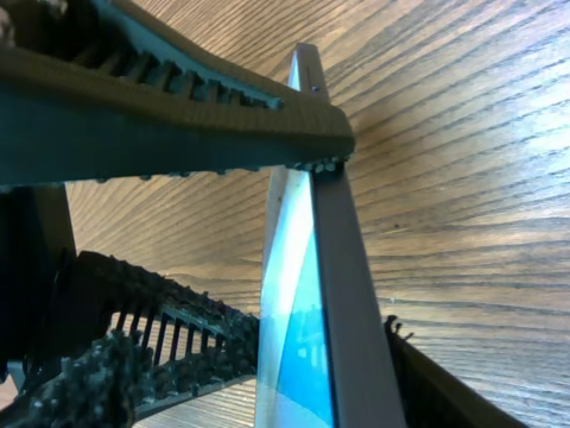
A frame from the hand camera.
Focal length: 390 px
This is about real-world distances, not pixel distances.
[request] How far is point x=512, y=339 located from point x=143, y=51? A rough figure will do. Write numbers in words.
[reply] seven inches
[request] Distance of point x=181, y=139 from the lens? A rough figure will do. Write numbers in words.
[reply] two inches
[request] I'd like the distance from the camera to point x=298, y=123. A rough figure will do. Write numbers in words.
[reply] three inches
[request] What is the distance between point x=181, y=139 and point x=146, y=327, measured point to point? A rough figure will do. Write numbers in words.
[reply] four inches
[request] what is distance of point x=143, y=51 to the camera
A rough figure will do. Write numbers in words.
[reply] three inches
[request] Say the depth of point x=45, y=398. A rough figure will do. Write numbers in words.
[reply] two inches
